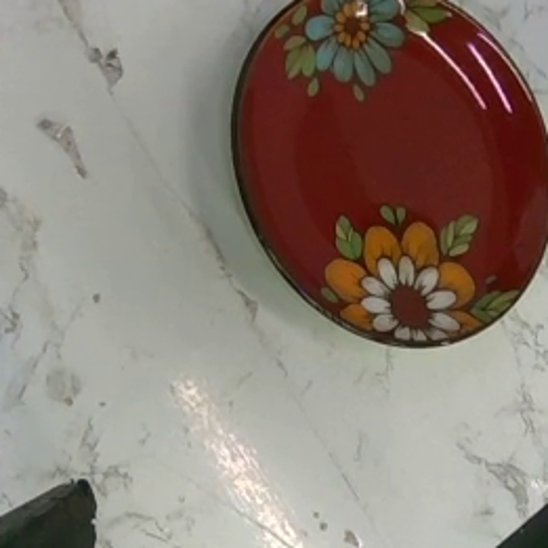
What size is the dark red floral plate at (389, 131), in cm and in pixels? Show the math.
True size ≈ 15.7 cm
Edge pixels: (301, 0), (486, 325)
Apparent size = √((486 − 301)² + (325 − 0)²) = 374 px
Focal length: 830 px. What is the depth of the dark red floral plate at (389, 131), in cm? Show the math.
Depth = focal length × true size / apparent size = 830 × 15.7 / 374 = 34.8 cm
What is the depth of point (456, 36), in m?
0.370
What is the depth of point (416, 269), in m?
0.365
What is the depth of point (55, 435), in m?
0.316
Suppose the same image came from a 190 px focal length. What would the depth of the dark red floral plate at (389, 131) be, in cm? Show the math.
Depth = focal length × true size / apparent size = 190 × 15.7 / 374 = 8.0 cm
